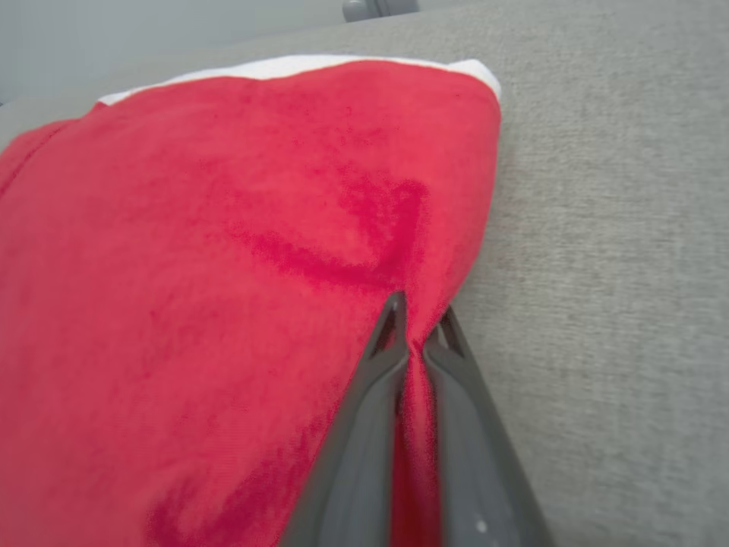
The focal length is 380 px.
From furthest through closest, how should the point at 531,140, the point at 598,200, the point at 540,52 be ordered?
the point at 540,52, the point at 531,140, the point at 598,200

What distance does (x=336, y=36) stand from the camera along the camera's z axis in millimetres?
235

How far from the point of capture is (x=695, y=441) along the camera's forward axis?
0.08 m

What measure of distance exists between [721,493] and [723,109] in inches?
4.75

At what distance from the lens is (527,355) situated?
0.10 m

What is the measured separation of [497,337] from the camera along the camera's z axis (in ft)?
0.34

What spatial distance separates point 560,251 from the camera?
0.360ft

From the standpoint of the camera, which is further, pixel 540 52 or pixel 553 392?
pixel 540 52

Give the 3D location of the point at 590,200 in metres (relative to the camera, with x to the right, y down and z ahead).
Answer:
(0.073, -0.023, 0.114)

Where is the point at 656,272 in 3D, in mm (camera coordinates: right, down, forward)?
(82, 0, 97)

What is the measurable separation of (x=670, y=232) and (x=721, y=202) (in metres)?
0.02

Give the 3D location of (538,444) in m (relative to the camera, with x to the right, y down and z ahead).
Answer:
(0.043, 0.043, 0.090)

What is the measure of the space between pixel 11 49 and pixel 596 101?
1.15m

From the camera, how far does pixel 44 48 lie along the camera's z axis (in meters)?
0.78

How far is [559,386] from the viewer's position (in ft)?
0.31

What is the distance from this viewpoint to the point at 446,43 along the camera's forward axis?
183 millimetres

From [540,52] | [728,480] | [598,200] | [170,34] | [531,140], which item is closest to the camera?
[728,480]

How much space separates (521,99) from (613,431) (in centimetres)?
12.4

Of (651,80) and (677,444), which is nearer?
(677,444)

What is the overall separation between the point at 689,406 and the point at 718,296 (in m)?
0.03

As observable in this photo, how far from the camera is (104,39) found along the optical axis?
0.72m

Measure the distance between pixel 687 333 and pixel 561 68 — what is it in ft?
0.38

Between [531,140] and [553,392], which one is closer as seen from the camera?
[553,392]
